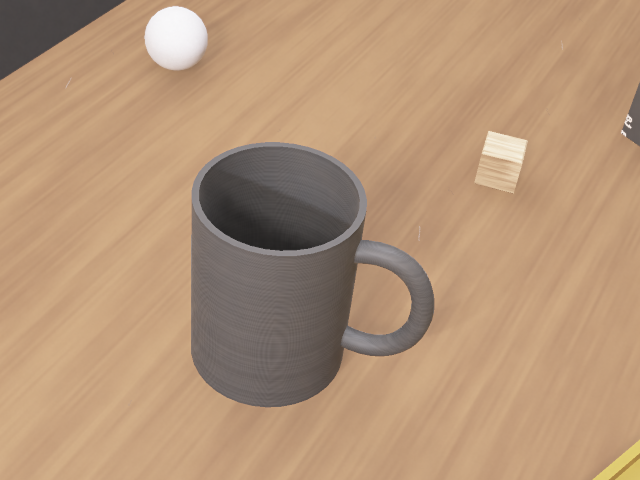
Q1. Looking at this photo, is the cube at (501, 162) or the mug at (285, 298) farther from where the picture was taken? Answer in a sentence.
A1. It would be the cube.

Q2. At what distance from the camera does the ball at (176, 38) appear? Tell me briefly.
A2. Around 61.0 cm.

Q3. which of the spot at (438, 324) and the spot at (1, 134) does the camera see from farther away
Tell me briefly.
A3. Probably the spot at (1, 134).

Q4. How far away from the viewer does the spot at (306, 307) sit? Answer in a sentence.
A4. The spot at (306, 307) sits about 40.6 cm away.

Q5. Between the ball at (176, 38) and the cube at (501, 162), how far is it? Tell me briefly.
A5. 21.3 cm or so.

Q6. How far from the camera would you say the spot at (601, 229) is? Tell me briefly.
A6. 56.0 cm or so.

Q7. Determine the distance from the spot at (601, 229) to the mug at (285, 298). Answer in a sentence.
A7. That's roughly 23.8 cm.

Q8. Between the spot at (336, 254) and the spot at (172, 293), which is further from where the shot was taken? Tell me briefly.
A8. Looks like the spot at (172, 293).

